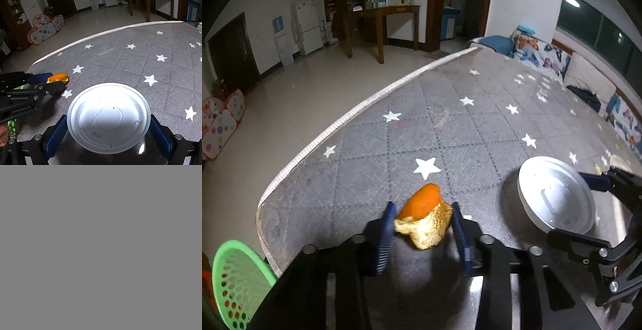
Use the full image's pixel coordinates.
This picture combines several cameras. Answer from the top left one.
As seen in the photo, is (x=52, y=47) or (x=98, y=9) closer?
(x=52, y=47)

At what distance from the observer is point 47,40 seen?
2381 millimetres

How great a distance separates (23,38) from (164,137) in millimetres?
3675

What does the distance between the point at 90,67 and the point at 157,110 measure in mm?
150

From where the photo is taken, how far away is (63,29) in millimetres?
2587

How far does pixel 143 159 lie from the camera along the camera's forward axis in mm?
94

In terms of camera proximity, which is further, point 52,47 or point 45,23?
point 45,23

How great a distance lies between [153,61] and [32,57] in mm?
2517

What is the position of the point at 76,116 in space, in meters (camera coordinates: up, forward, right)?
(-0.039, 0.114, -0.029)

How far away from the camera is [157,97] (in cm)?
14.1

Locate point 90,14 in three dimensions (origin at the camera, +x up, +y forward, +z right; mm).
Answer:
(2271, 2985, -396)

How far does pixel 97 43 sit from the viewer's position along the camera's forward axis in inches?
10.62

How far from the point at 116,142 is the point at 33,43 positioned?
3.58 meters

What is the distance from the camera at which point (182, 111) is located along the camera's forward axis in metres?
0.12

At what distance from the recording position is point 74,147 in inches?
4.82

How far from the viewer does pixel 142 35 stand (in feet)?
0.84

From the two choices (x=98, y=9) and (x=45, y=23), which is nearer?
(x=45, y=23)
